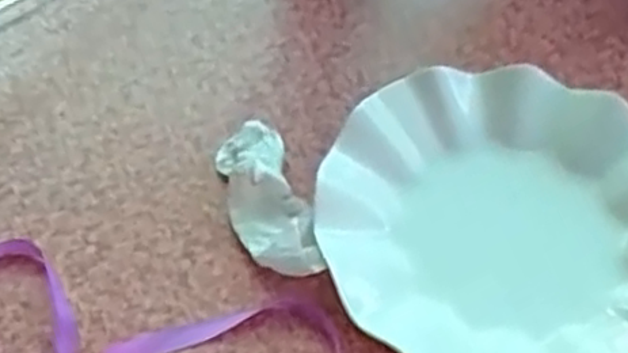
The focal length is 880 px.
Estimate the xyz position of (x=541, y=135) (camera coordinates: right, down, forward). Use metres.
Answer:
(0.116, -0.021, 0.448)

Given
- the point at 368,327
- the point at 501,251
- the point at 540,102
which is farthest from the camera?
the point at 540,102

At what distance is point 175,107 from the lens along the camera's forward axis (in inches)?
18.28

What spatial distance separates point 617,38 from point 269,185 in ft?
0.767

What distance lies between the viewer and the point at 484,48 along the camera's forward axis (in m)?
0.506

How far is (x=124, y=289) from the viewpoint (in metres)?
0.401

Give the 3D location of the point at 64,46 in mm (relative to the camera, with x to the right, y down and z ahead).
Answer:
(-138, -72, 494)

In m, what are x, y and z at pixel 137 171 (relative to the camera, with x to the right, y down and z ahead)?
(-0.088, -0.002, 0.444)

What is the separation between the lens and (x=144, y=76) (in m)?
0.478

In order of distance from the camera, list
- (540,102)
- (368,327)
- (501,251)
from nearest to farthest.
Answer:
(368,327) → (501,251) → (540,102)

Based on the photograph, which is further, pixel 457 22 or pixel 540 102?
pixel 457 22

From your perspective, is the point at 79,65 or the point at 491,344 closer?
the point at 491,344

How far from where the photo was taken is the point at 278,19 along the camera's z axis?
20.06 inches

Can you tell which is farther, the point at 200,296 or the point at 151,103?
the point at 151,103

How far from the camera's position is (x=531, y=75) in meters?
0.459

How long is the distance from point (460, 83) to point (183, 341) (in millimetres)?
193

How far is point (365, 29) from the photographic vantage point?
50.8 centimetres

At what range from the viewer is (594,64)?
49.8 cm

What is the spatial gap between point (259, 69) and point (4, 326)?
193 mm

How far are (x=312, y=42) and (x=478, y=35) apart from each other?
97 millimetres

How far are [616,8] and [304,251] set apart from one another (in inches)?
10.33

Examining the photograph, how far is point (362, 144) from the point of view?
0.432 metres
